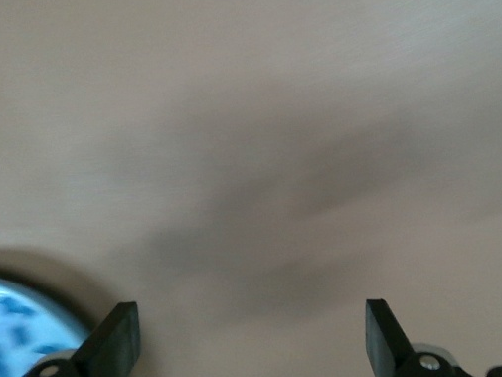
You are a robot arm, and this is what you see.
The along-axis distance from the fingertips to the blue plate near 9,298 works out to 8.0 cm.
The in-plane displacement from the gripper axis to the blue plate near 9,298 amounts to 16.3 cm to the left and 3.6 cm down.
